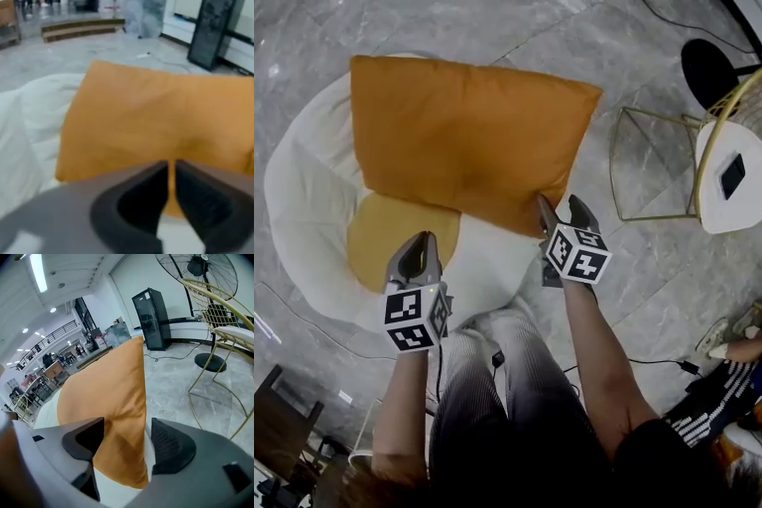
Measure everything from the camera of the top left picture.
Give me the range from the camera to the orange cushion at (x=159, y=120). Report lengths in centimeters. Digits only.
28.1
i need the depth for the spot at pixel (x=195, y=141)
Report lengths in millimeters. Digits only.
255
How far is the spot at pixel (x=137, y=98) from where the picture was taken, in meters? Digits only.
0.310
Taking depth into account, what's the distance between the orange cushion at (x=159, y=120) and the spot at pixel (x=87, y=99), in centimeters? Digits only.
18.8
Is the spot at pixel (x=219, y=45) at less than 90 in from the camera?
Yes.
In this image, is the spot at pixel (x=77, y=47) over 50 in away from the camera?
Yes.
